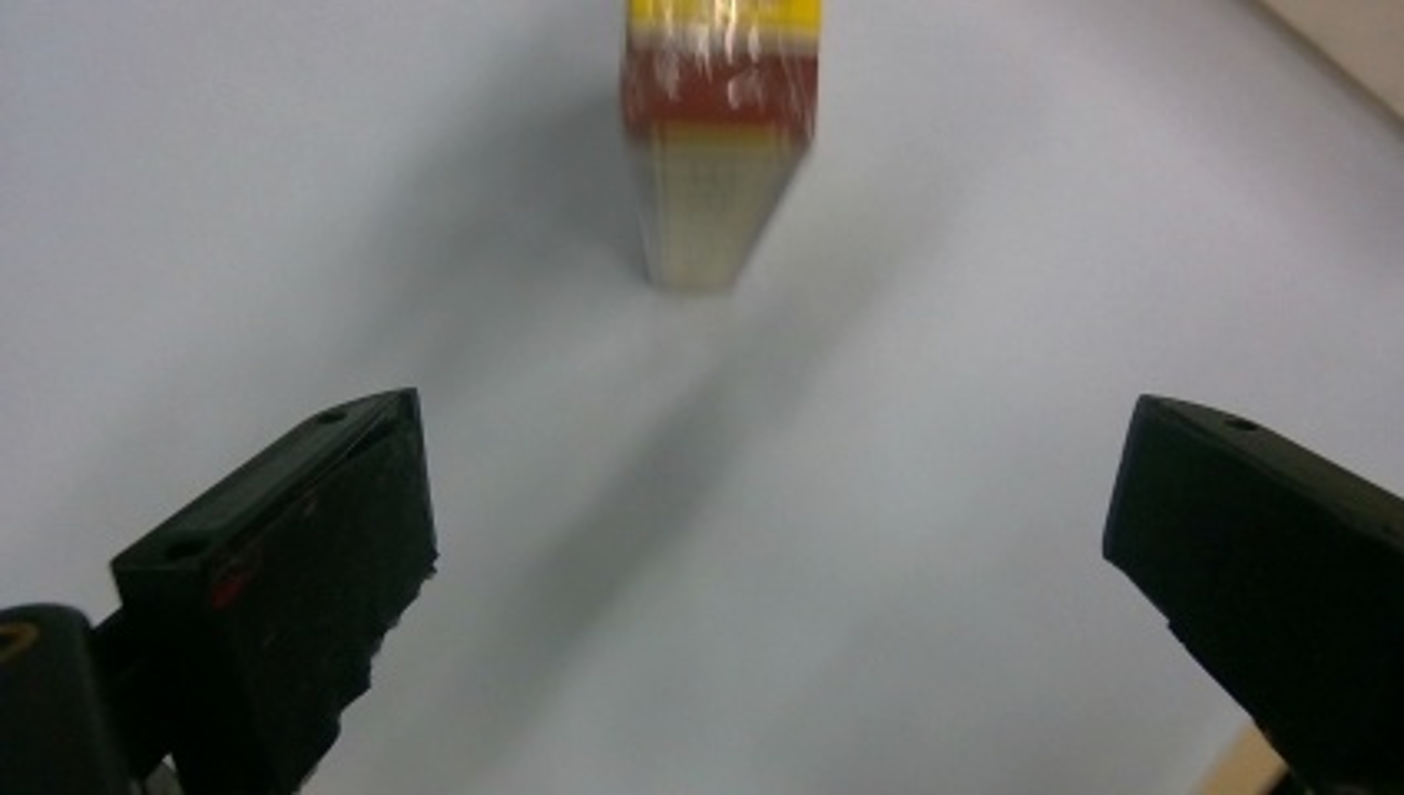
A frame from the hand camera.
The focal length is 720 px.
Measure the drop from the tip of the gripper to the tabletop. 9.2 centimetres.
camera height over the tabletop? 20.5 centimetres.
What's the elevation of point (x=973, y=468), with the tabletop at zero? 0.0 centimetres.
